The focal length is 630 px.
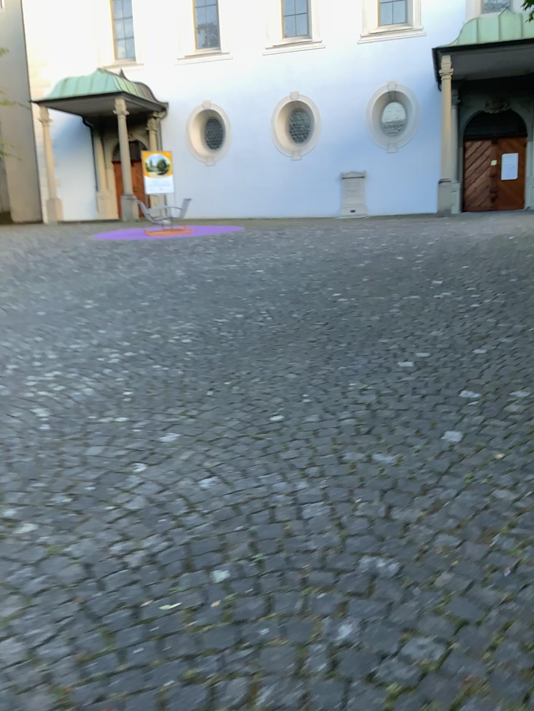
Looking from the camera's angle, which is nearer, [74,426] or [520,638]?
[520,638]

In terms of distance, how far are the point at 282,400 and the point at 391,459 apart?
96 centimetres

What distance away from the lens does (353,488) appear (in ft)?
8.18

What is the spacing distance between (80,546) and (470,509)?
4.57 feet

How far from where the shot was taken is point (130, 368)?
4.38 meters

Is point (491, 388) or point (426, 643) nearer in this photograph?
point (426, 643)

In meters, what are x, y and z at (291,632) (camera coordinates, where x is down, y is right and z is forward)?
(0.75, 0.07, 1.72)

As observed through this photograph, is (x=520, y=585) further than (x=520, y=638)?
Yes

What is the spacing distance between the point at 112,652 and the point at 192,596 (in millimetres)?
281

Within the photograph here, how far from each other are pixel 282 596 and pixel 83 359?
323 centimetres

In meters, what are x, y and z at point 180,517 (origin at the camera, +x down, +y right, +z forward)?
(0.60, -0.32, 2.35)

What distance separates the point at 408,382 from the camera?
371cm

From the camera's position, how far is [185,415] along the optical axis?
11.2 ft

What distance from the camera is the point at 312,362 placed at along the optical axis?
168 inches

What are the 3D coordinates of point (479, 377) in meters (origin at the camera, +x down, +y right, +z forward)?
(0.13, 1.24, 3.66)

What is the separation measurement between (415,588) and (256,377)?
7.48 feet

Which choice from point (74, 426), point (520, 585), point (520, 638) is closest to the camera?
point (520, 638)

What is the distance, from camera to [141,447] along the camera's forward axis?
301cm

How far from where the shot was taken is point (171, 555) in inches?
82.9

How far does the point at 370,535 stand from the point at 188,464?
953 millimetres

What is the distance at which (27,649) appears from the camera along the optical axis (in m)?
1.72

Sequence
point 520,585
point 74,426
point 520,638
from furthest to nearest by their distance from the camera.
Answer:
point 74,426
point 520,585
point 520,638

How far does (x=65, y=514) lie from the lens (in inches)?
95.2
